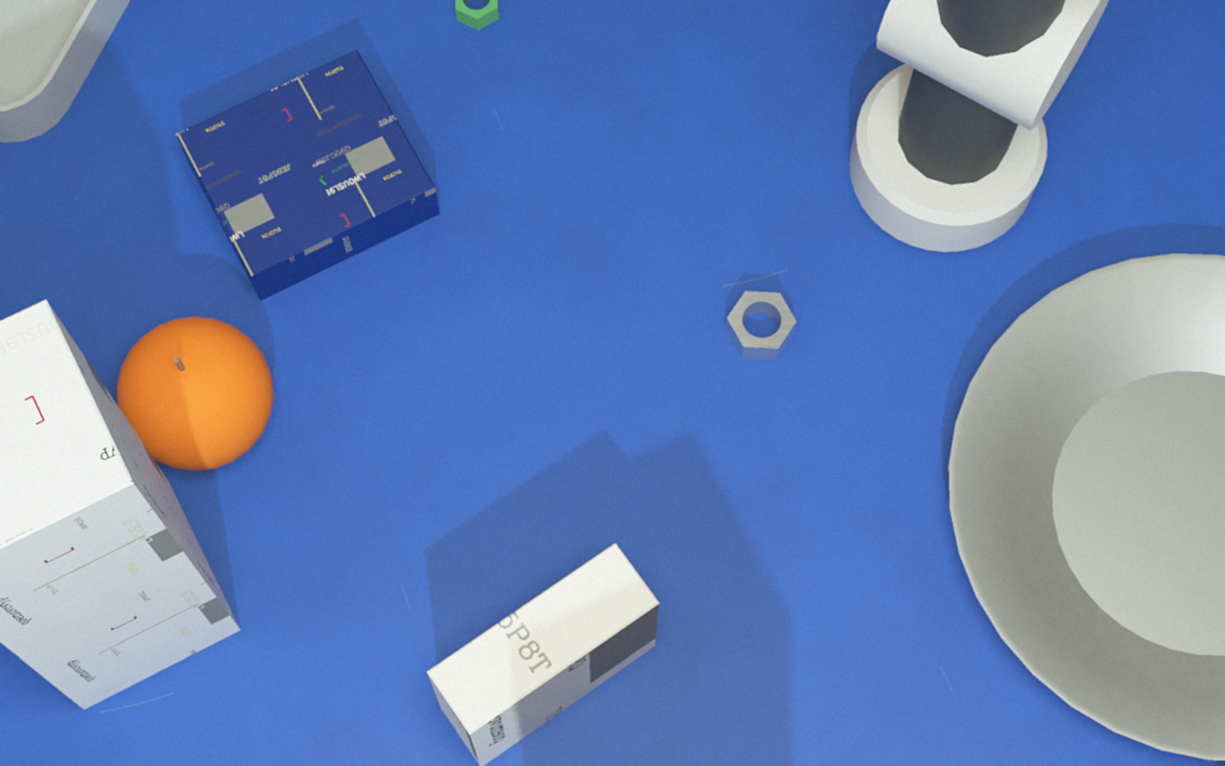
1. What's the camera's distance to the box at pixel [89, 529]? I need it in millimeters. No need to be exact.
The box at pixel [89, 529] appears at a camera distance of 652 millimeters.
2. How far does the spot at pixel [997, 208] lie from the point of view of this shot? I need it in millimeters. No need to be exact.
Looking through the camera, the spot at pixel [997, 208] is about 855 millimeters away.
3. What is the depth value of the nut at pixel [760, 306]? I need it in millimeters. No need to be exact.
Relative to the camera, the nut at pixel [760, 306] sits at a depth of 867 millimeters.
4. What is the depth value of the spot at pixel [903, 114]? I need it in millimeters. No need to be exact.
In this image, the depth of the spot at pixel [903, 114] is roughly 849 millimeters.
